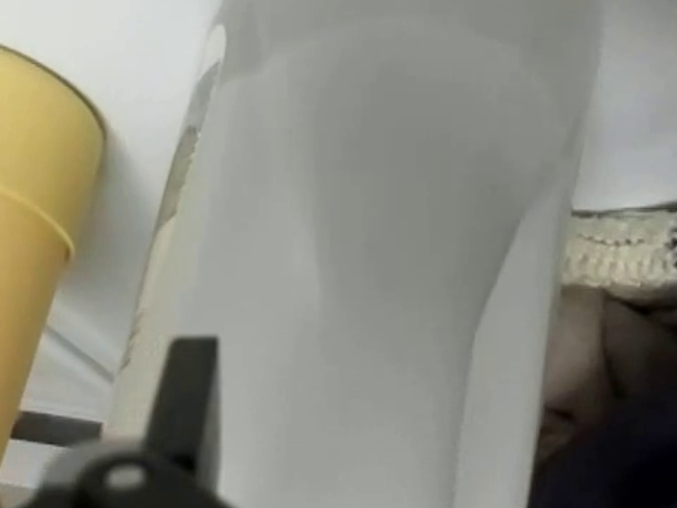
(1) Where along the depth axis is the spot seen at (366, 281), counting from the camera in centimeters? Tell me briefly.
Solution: 20.6 cm from the camera.
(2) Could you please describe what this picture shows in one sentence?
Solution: A large, smooth grey-white object fills the middle of a close-up view, with a yellow cylinder on the left, a dark gripper part at the bottom left, and a cream textured item above a brownish, shadowy area on the right.
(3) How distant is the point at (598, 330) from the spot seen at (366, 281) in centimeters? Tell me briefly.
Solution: My estimate is 21.7 cm.
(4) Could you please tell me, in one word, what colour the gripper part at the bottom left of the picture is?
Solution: Black
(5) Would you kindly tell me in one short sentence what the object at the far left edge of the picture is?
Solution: It is a smooth yellow cylindrical object with a ridge around it.
